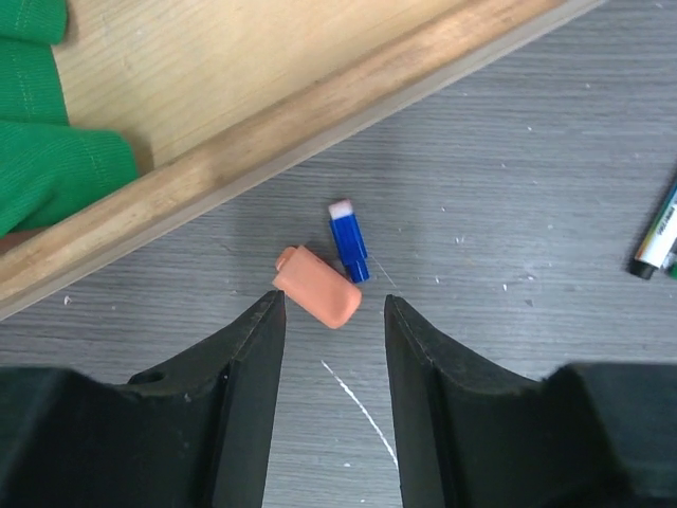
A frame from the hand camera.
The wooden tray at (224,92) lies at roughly 0.20 m from the camera.
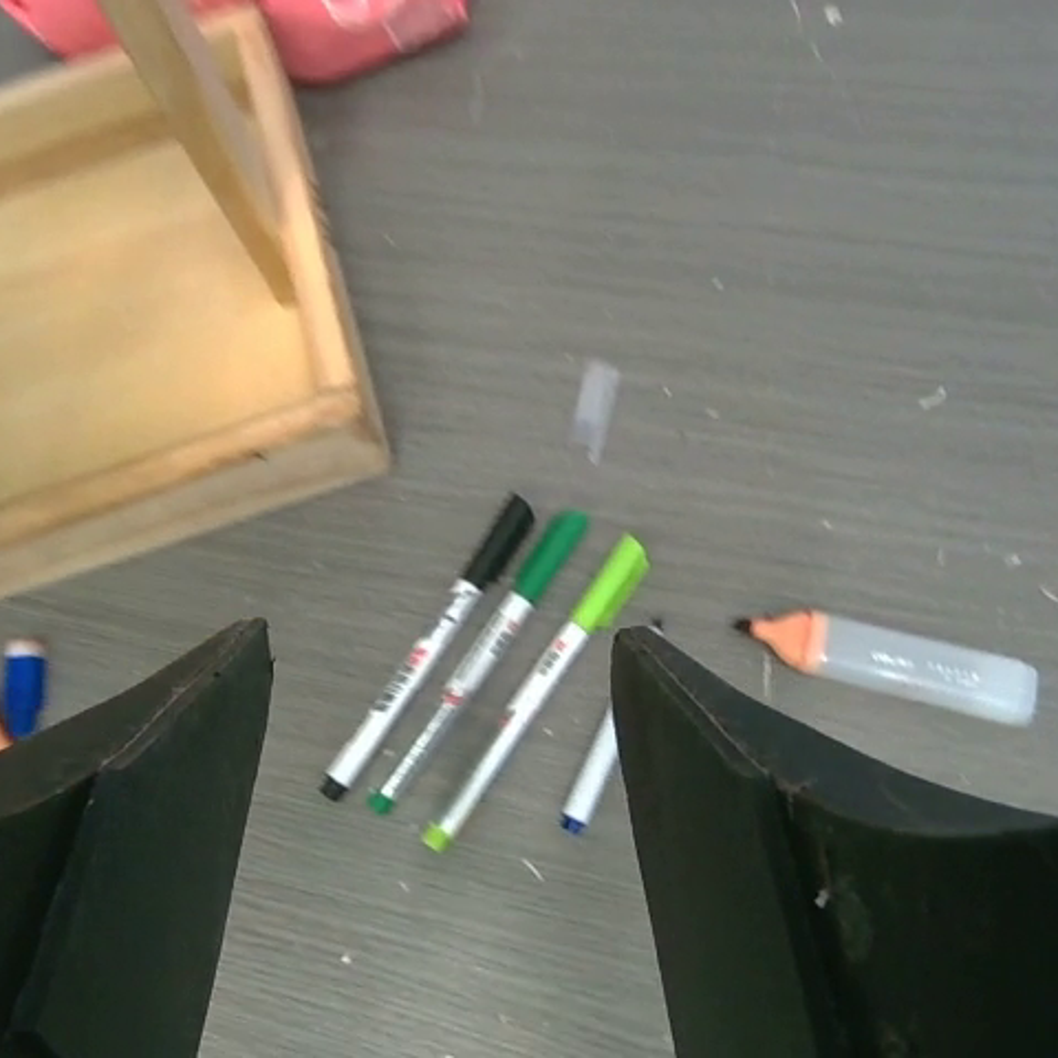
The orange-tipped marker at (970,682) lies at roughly 0.30 m from the camera.
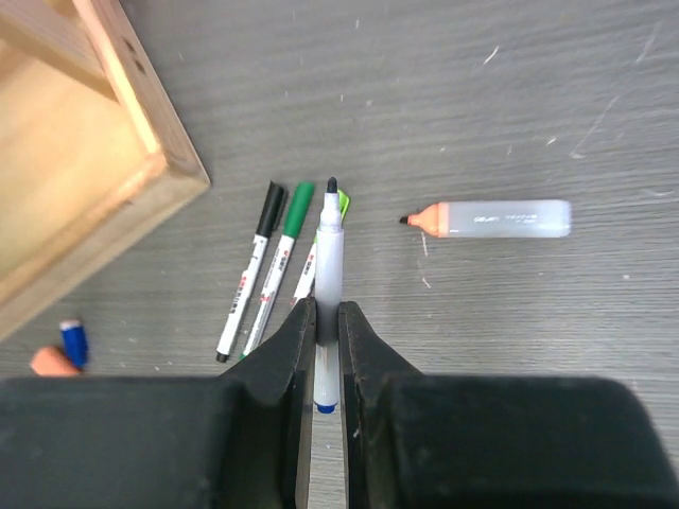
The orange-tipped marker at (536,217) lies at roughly 0.25 m from the camera.
